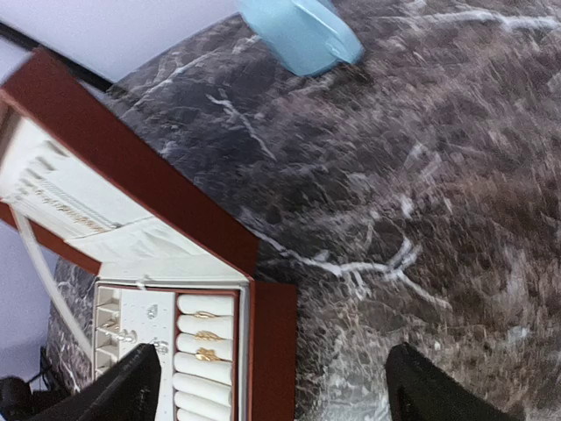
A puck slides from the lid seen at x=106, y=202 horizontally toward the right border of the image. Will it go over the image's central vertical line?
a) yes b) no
a
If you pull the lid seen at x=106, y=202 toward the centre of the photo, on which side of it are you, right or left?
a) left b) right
b
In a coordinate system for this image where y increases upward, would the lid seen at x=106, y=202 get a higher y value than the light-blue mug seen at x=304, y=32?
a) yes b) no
b
